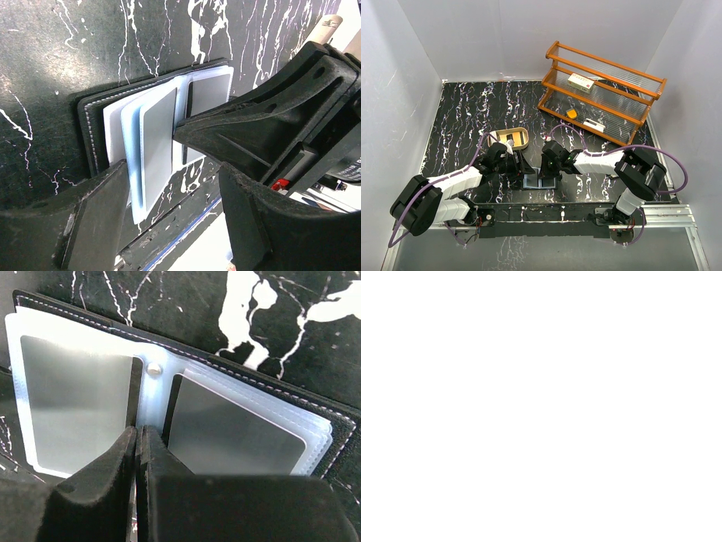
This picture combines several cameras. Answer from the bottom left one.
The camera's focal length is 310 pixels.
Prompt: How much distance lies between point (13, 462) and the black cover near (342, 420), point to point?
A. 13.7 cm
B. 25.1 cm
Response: B. 25.1 cm

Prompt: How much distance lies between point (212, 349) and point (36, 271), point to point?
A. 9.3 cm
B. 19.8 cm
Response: A. 9.3 cm

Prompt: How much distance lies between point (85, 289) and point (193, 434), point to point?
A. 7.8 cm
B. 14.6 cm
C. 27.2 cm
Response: A. 7.8 cm

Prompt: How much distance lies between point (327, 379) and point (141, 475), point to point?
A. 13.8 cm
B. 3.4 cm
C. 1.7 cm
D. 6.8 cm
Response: D. 6.8 cm

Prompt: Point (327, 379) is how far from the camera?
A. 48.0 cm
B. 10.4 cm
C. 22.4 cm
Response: B. 10.4 cm

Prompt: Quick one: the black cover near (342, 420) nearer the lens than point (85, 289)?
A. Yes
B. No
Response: A. Yes

